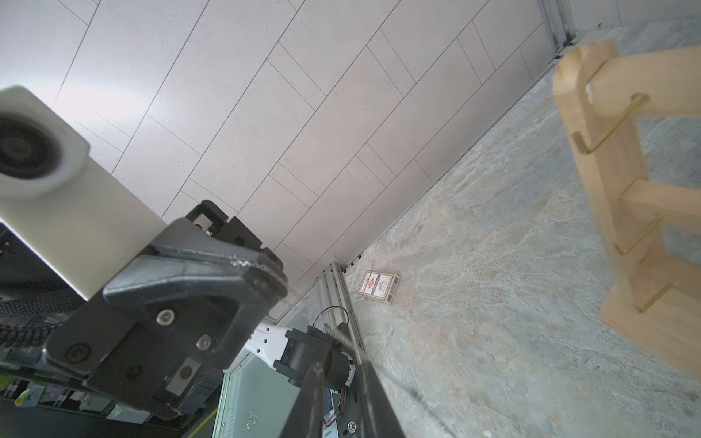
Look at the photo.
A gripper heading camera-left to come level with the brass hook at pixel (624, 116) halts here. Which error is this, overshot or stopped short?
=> overshot
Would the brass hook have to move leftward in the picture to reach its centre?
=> yes
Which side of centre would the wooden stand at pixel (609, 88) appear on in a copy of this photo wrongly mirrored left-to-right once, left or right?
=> left
